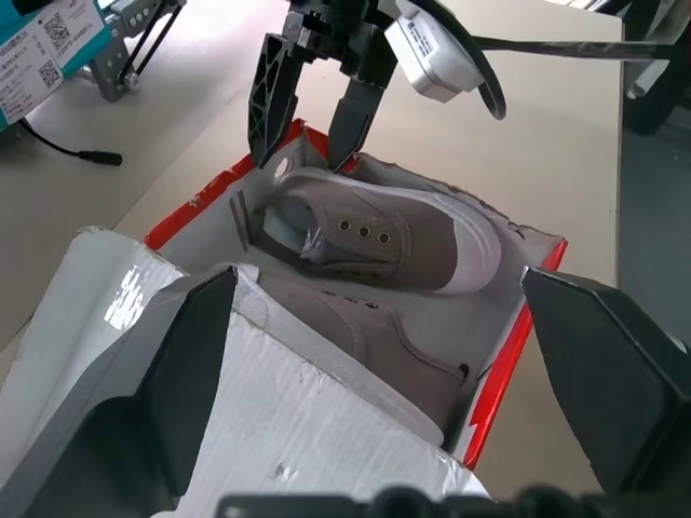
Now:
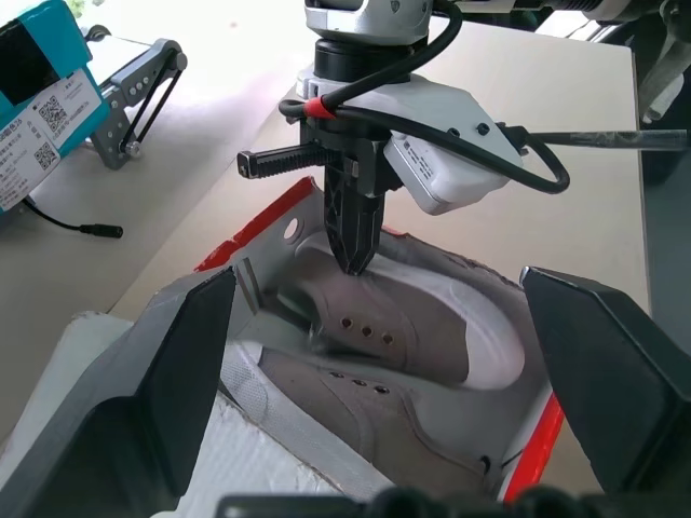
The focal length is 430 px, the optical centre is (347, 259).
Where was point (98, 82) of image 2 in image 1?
[101, 6]
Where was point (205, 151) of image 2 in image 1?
[202, 90]
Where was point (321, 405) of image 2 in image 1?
[319, 311]
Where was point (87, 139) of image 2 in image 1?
[86, 68]
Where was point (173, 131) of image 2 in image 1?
[170, 69]
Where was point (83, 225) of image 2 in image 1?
[82, 151]
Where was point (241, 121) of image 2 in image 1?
[237, 62]
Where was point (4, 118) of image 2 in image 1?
[11, 27]
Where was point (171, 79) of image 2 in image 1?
[170, 14]
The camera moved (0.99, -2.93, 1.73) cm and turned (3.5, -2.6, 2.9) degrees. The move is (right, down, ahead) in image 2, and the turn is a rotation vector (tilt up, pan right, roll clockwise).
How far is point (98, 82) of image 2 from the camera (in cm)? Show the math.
In image 1: (101, 6)
Lens distortion: small
With the camera's turn undone = (101, 6) rotated by (-3.5, 2.6, -2.9) degrees = (122, 57)
Parallax in y = 57 - 82 = -25 px
Pixels from centre = 57 - 259 = -202 px
Depth = (focal length * move down - pixels from centre * move ahead) / parallax = (430 * (-2.93) - (-202) * 1.73) / (-25) = (-1259.9 - (-349.46)) / (-25) = -910.44 / (-25) = 36.4 cm
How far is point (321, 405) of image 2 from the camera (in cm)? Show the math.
In image 1: (319, 311)
Lens distortion: small
With the camera's turn undone = (319, 311) rotated by (-3.5, 2.6, -2.9) degrees = (342, 339)
Parallax in y = 339 - 405 = -66 px
Pixels from centre = 339 - 259 = 80 px
Depth = (focal length * move down - pixels from centre * move ahead) / parallax = (430 * (-2.93) - 80 * 1.73) / (-66) = (-1259.9 - 138.4) / (-66) = -1398.3 / (-66) = 21.2 cm
